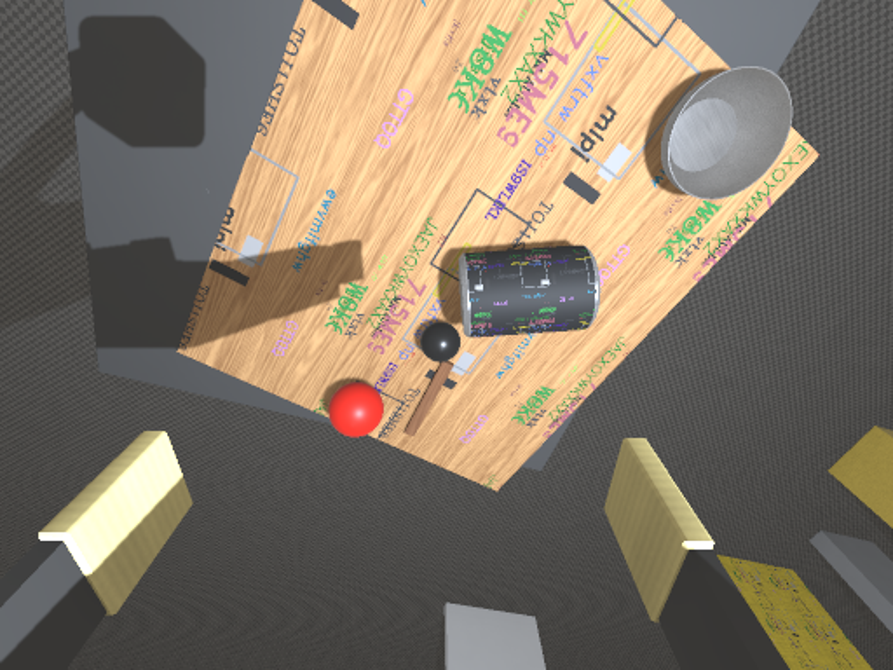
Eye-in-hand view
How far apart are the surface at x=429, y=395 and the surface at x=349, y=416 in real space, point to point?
9.2 cm.
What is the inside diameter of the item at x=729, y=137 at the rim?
8.7 cm.
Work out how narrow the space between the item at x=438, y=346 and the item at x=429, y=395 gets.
1.5 cm.
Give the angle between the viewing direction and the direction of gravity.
28 degrees.
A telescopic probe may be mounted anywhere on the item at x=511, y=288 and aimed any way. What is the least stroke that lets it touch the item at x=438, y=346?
1.2 cm.
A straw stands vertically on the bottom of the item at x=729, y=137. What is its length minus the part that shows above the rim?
3.3 cm.
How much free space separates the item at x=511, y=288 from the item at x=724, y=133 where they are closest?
8.0 cm.
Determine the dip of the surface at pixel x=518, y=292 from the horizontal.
23 degrees.
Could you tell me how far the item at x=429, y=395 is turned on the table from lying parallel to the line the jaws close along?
66 degrees.
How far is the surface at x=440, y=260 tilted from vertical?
90 degrees.
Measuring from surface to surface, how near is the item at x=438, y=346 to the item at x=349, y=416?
6.8 cm.
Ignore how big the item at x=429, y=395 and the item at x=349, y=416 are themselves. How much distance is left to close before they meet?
4.0 cm.
